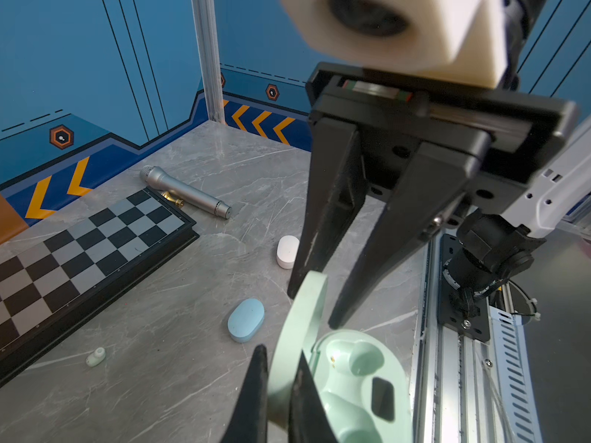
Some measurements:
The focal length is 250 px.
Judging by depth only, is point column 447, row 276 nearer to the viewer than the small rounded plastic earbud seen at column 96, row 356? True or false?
false

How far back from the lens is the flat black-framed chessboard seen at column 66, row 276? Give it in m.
Looks like 0.354 m.

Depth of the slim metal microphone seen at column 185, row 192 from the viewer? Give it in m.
Depth: 0.517 m.

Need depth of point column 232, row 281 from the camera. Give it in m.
Roughly 0.421 m from the viewpoint.

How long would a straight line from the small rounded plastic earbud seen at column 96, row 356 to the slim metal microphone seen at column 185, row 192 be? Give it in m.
Around 0.307 m.

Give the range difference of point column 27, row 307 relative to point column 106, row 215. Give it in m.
Around -0.122 m, I think.

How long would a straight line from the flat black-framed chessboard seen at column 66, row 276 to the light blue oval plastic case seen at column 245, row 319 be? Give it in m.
Roughly 0.280 m.

